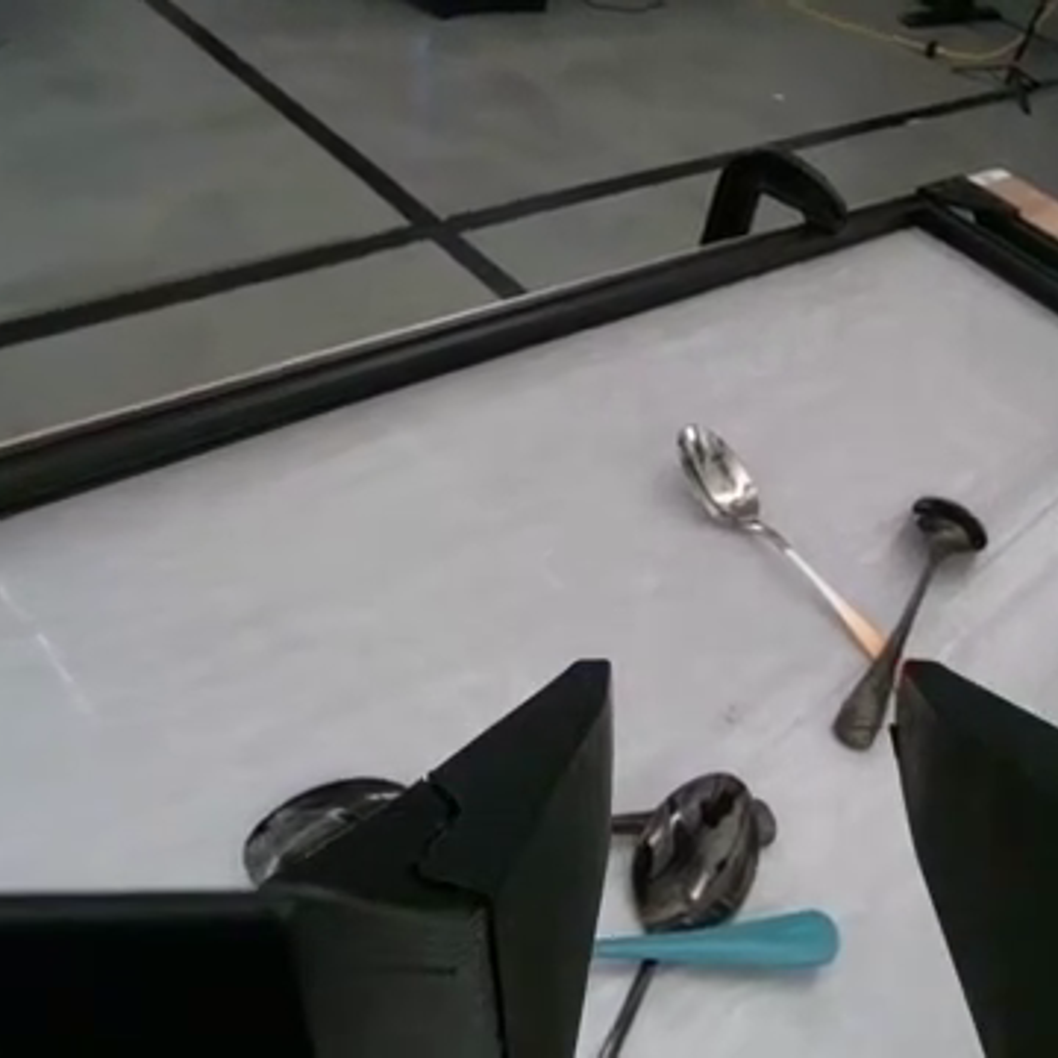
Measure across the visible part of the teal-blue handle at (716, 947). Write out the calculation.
Real span ≈ 7.0 cm
Edges: (618, 957), (838, 935)
Apparent span = √((838 - 618)² + (957 - 935)²) = 221 px
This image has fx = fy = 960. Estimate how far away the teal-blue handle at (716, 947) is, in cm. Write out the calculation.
Depth = focal length · real span / apparent span = 960 · 7.0 / 221 = 30.4 cm
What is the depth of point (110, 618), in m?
0.333
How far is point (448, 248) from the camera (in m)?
2.145
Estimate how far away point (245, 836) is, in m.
0.291
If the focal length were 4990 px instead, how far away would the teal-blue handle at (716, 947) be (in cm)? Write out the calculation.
Depth = focal length · real span / apparent span = 4990 · 7.0 / 221 = 158.1 cm
